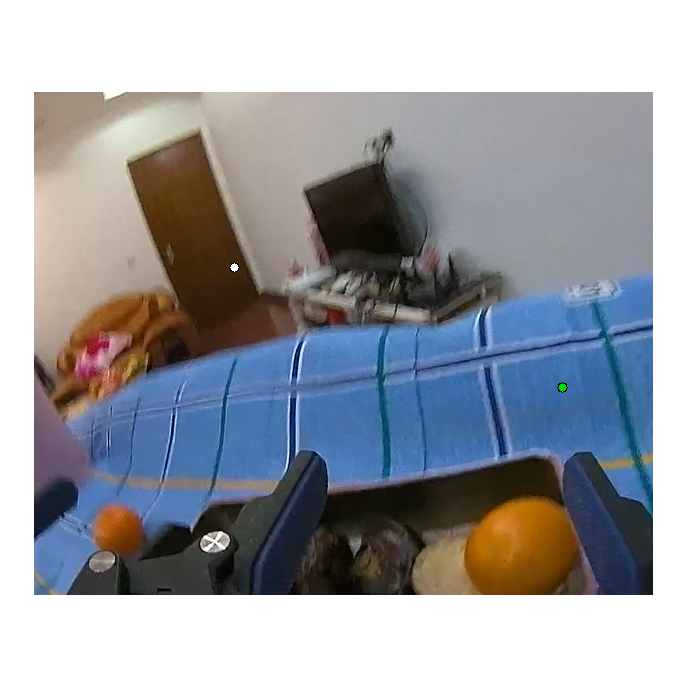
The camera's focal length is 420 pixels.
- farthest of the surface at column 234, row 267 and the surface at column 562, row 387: the surface at column 234, row 267
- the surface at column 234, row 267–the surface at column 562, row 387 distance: 4628 mm
